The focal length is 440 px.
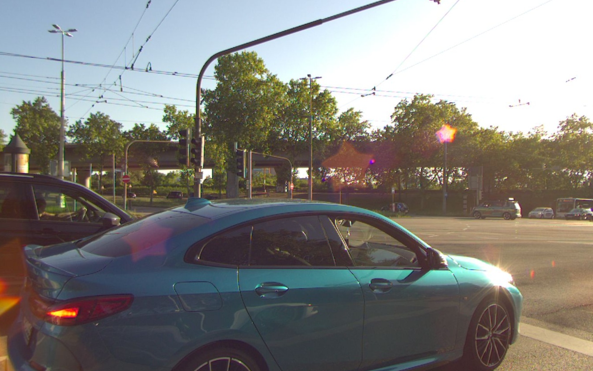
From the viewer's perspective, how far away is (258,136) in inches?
2283

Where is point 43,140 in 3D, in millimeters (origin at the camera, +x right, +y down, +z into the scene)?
(-40545, -7011, 68176)

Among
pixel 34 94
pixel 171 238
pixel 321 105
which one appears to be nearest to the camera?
pixel 171 238

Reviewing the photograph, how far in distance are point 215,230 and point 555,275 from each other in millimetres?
8307

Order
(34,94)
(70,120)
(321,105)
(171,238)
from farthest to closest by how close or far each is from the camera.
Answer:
(70,120), (34,94), (321,105), (171,238)

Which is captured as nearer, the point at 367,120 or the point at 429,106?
the point at 429,106

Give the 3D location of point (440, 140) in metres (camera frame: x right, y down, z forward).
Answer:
(23.07, -7.02, 72.40)

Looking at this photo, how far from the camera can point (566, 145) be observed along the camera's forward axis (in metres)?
82.1

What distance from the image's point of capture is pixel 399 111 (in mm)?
75714

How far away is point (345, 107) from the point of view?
78.6m

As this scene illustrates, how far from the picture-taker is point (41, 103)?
2600 inches

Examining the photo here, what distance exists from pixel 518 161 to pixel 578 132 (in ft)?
58.2

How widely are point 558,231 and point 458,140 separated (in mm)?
49574

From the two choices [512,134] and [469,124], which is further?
[512,134]

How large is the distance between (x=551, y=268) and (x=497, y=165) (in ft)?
207

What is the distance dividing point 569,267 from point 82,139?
75.2m

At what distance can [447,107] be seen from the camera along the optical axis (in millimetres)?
69418

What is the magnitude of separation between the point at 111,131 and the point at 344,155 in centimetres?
4061

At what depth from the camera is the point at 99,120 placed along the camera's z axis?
238ft

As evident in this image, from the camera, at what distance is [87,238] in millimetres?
2921

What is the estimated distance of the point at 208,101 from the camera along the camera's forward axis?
49.7 meters

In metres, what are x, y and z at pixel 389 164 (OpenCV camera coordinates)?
(15.10, -3.28, 73.09)
